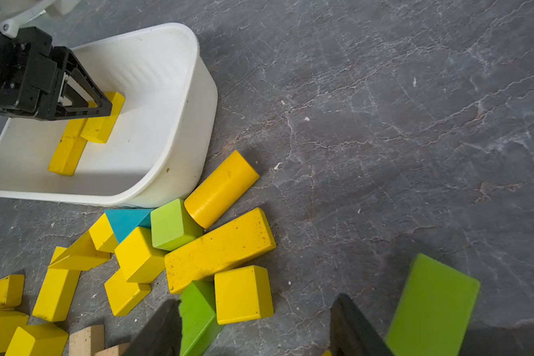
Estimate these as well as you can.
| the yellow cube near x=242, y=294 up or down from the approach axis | down |
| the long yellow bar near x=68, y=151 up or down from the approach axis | down |
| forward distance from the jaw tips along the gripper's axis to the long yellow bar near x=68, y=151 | 0.232 m |
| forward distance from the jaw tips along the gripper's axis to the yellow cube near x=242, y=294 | 0.059 m |
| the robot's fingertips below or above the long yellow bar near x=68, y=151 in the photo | below |
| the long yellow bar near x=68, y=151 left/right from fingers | 0.223 m to the left |
